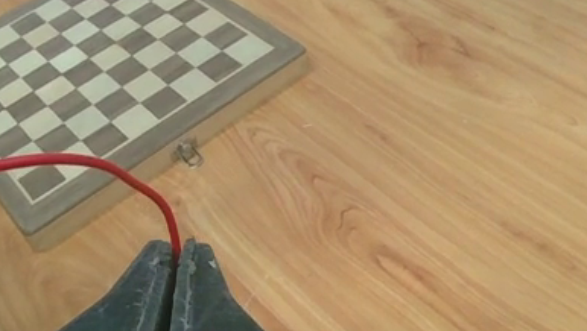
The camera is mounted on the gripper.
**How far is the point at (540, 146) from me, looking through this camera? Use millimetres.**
Close to 529 millimetres.

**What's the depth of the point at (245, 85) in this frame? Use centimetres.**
That's 56.1 centimetres.

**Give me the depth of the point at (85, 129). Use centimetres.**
Approximately 53.6 centimetres.

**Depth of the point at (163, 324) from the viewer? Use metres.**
The point at (163, 324) sits about 0.093 metres away.

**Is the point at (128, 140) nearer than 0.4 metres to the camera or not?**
no

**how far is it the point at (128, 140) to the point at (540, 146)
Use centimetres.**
The distance is about 32.1 centimetres.

